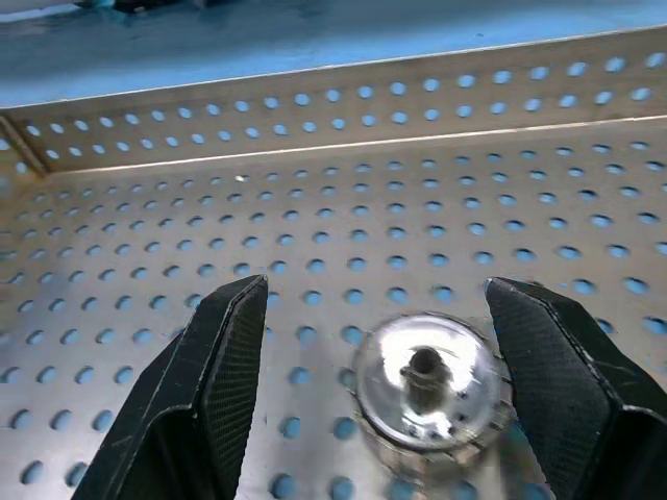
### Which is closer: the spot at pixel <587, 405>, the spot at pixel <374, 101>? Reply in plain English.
The nearer to the camera, of the spot at pixel <587, 405> and the spot at pixel <374, 101>, is the spot at pixel <587, 405>.

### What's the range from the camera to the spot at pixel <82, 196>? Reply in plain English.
The spot at pixel <82, 196> is at a depth of 214 millimeters.

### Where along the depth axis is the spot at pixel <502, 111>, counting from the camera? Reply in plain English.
The camera sees the spot at pixel <502, 111> at a depth of 188 millimeters.

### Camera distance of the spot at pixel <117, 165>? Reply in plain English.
Looking through the camera, the spot at pixel <117, 165> is about 226 millimeters away.

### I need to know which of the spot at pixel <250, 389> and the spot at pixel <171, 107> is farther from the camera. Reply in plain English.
From the camera's viewpoint, the farther of the spot at pixel <250, 389> and the spot at pixel <171, 107> is the spot at pixel <171, 107>.

